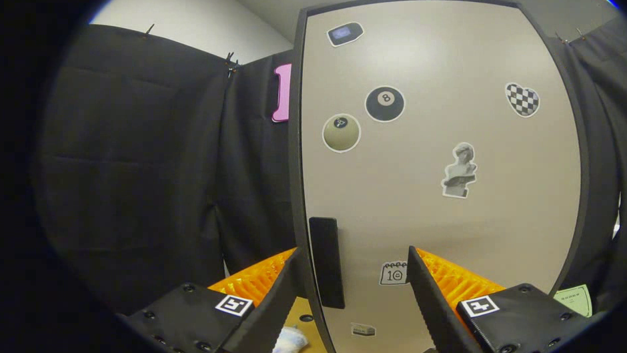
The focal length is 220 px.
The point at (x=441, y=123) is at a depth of 18.7 centimetres.
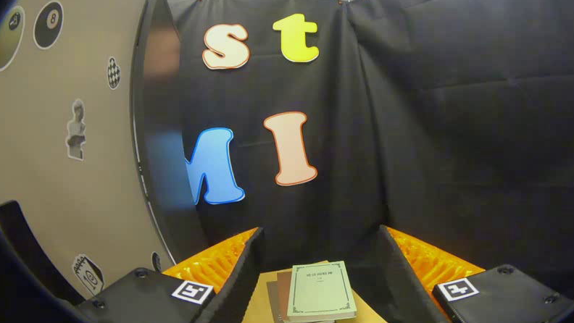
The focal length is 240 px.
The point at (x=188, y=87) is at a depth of 74.5 centimetres.
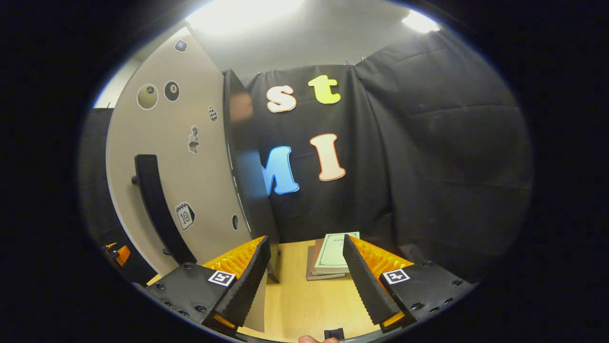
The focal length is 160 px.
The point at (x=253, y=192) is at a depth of 49.4 centimetres.
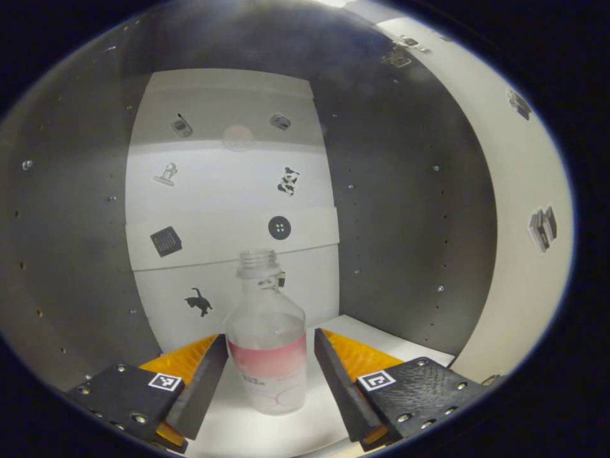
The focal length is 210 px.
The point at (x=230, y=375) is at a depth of 20.7 centimetres.
